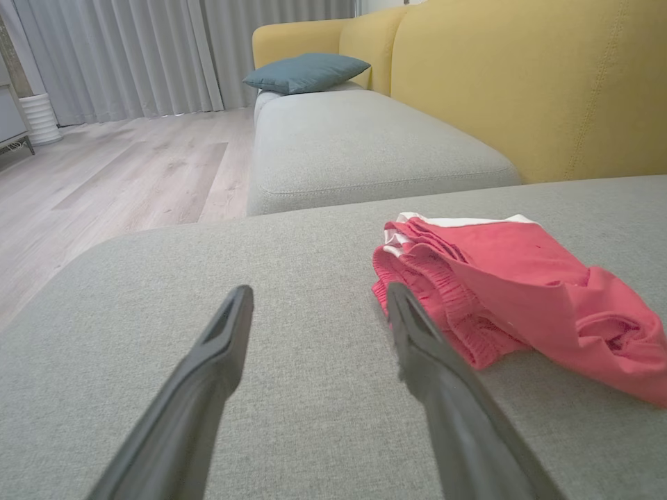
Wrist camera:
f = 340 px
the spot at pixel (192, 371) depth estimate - 7.0 cm
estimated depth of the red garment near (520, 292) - 16.7 cm
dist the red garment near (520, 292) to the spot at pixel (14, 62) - 372.1 cm
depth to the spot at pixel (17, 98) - 227.4 cm
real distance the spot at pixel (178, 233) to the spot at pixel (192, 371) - 42.3 cm
